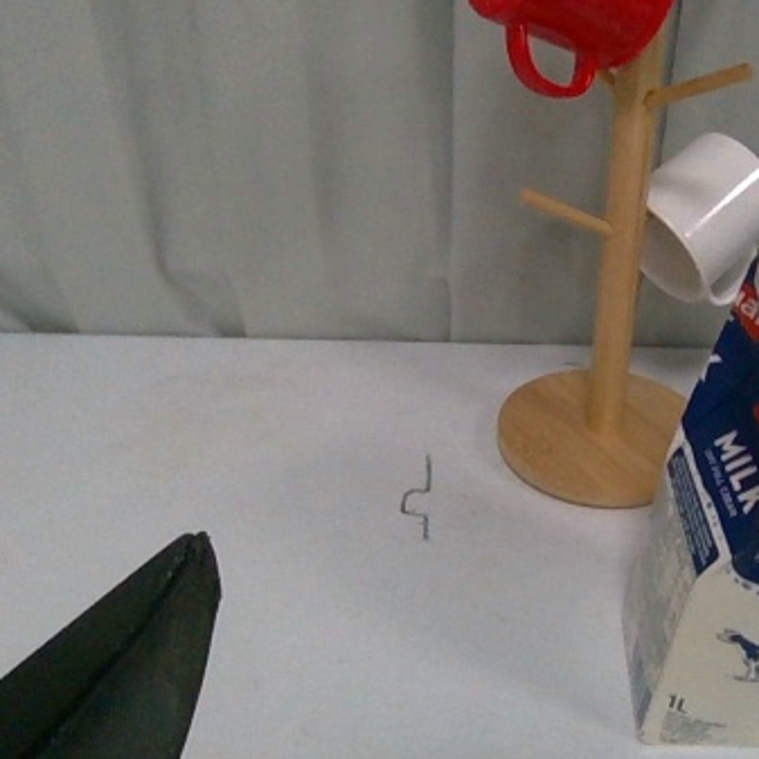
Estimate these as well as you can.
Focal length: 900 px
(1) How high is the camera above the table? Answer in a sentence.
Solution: The lens's height over the table is 33.0 centimetres.
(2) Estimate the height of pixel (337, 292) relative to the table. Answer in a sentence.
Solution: Measured up from the table, pixel (337, 292) is at 4.5 centimetres.
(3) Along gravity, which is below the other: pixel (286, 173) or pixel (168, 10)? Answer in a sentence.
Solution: The one that's lower is pixel (286, 173).
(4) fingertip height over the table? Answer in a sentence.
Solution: The fingertips are 25.9 centimetres off the table.
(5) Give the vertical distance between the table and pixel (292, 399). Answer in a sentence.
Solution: Pixel (292, 399) is 0.0 centimetres above the table.
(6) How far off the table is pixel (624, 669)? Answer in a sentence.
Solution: Measured up from the table, pixel (624, 669) is at 0.0 centimetres.
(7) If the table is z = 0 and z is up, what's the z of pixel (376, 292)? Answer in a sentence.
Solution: Measured up from the table, pixel (376, 292) is at 4.6 centimetres.
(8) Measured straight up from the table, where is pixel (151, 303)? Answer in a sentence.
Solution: Pixel (151, 303) is 3.2 centimetres above the table.
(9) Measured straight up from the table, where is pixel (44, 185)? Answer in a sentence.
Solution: Relative to the table, the height of pixel (44, 185) is 12.3 centimetres.
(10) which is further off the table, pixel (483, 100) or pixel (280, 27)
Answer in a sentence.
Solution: The one that's higher is pixel (280, 27).
